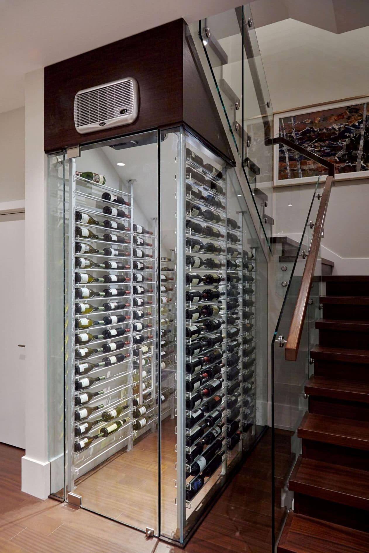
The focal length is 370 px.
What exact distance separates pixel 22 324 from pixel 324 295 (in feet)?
8.66

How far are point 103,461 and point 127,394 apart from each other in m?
0.48

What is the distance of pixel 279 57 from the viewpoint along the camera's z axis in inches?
165

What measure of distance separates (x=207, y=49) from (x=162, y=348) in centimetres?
181

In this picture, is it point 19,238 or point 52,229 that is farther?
point 19,238

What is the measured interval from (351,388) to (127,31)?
2.40 metres

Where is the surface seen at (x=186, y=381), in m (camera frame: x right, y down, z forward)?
(0.01, 0.61, 2.16)

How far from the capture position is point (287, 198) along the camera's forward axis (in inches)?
133

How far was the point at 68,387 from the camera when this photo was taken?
2.49m

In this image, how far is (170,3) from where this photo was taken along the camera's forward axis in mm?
1854

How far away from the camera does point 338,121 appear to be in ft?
13.1

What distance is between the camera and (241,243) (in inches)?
117

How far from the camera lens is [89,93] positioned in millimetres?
2266

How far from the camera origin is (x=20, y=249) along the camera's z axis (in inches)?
129

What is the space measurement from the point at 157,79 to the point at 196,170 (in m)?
0.54

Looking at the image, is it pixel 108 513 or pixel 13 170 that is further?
pixel 13 170

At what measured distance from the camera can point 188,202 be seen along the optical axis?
7.12 feet

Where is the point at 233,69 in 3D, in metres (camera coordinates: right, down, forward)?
(0.33, -1.38, 2.47)

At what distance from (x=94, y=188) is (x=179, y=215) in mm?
642

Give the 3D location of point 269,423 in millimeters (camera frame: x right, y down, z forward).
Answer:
(838, 1445, 3646)

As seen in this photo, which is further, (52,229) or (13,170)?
(13,170)
